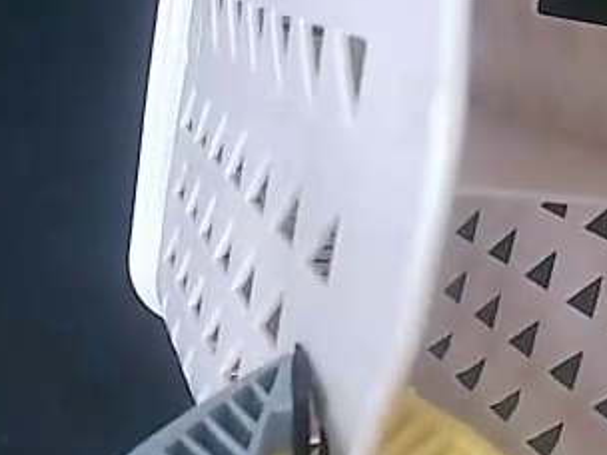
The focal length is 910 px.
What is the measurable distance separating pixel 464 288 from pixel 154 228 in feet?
0.30

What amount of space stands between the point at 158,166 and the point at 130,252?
3.0 cm

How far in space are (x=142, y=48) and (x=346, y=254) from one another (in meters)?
0.17

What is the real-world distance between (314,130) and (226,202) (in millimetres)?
52

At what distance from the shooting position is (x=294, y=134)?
5.92 inches

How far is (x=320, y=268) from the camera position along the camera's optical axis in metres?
0.13

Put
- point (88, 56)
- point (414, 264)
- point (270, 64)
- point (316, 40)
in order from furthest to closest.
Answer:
1. point (88, 56)
2. point (270, 64)
3. point (316, 40)
4. point (414, 264)

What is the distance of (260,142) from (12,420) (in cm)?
16.5

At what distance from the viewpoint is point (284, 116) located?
15.6 cm

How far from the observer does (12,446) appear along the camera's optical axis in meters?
0.29

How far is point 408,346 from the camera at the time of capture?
10.6 centimetres

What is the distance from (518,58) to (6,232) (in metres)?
0.16

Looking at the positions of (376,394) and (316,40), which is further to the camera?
(316,40)

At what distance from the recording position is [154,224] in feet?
0.88

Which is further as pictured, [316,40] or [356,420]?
[316,40]

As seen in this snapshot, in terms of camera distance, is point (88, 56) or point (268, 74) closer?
point (268, 74)

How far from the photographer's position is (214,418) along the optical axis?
11.5cm

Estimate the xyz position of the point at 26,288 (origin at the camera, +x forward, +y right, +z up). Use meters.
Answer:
(0.289, -0.084, -0.019)

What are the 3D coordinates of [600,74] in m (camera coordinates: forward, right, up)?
(0.226, 0.075, 0.039)

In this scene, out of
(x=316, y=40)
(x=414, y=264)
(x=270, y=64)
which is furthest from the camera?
(x=270, y=64)

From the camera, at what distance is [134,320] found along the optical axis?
27.9cm

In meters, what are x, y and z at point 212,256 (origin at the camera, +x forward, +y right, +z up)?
(0.197, -0.019, -0.006)

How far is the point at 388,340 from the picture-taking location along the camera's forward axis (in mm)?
107
